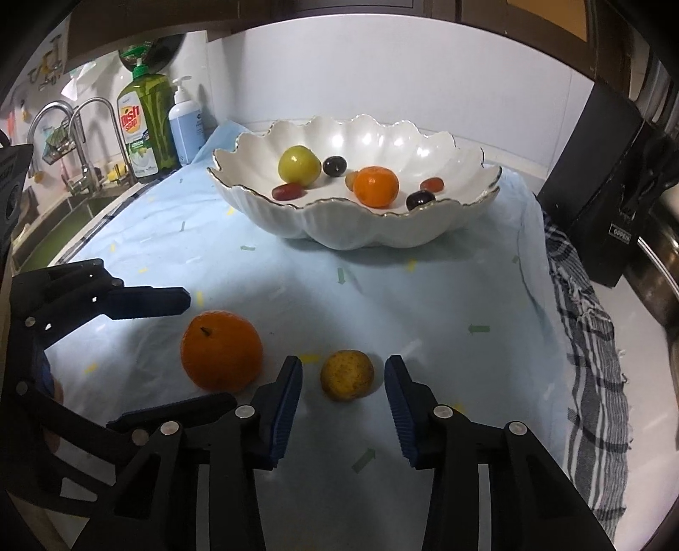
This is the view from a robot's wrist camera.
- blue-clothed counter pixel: x=425, y=305
